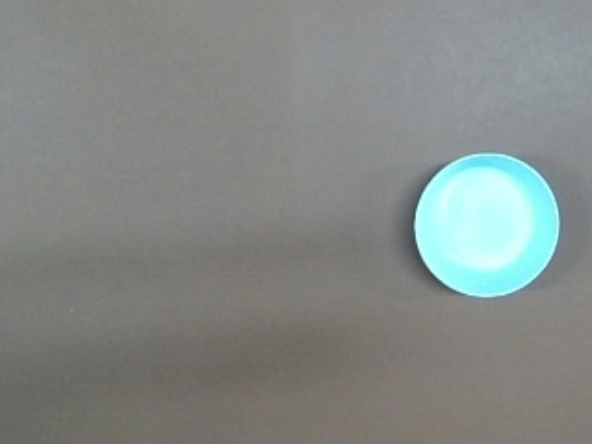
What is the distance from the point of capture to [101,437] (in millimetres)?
706

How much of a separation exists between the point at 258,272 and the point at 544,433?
303 millimetres

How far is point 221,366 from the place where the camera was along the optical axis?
679 mm

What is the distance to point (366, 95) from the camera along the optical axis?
2.058 ft

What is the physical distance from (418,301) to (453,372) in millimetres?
74

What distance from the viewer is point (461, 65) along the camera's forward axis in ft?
2.005

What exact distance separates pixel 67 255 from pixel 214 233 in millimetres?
137

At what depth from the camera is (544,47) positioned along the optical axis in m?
0.598

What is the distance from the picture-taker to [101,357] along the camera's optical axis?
696 millimetres

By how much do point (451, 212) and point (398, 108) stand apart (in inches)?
4.04

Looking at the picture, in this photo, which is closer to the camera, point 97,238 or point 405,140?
point 405,140

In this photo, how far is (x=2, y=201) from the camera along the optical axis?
0.691m

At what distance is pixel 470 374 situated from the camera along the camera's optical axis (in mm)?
643

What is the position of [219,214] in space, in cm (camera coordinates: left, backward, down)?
(6.6, -66.1, -0.7)

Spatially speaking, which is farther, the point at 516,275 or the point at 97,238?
the point at 97,238

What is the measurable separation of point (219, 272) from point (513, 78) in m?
0.313

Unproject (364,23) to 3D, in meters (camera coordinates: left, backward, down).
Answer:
(-0.060, -0.620, -0.172)

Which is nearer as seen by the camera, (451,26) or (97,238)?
(451,26)

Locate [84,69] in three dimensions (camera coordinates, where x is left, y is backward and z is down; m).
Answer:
(0.184, -0.664, -0.134)

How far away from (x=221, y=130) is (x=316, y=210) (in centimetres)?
10.9

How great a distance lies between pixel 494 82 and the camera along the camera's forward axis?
1.995 feet
